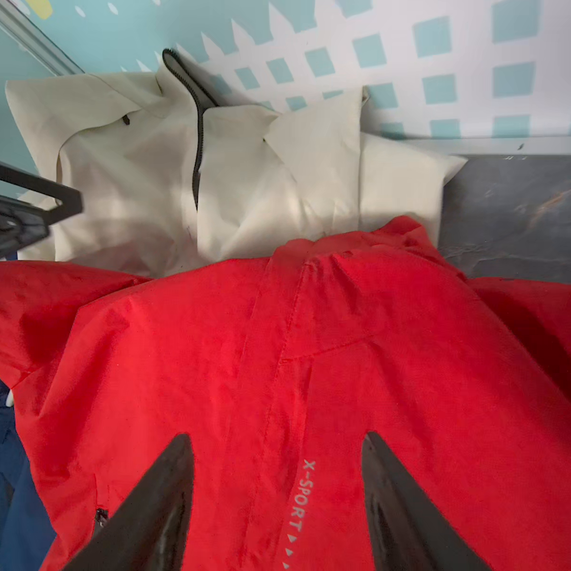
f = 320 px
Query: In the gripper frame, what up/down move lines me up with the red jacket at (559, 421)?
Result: Down 3.8 centimeters
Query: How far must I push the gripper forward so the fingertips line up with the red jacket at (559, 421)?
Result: 4.7 centimeters
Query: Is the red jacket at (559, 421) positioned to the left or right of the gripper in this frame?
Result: Right
